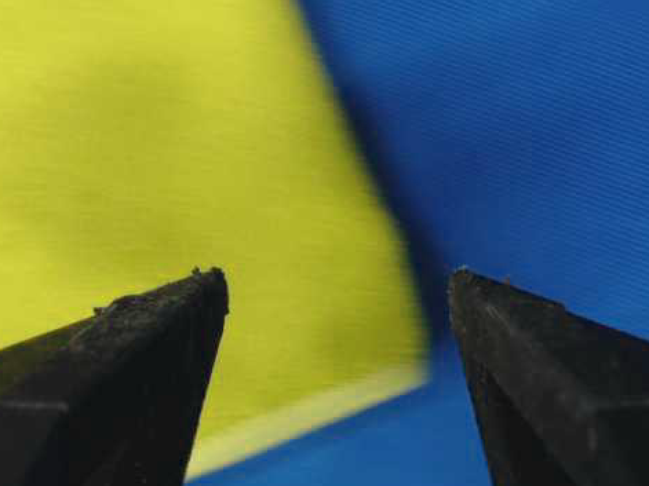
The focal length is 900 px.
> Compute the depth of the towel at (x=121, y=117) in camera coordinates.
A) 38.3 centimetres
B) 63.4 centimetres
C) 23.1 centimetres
C
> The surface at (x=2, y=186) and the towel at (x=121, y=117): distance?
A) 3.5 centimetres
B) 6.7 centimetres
A
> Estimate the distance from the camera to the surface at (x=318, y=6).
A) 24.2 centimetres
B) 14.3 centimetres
A
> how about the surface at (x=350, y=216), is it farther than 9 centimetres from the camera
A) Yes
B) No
A
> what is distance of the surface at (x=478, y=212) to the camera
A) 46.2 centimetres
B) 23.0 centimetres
B
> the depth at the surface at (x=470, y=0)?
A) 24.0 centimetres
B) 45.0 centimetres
A
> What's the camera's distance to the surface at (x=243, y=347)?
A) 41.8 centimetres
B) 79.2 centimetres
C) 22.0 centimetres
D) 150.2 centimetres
C
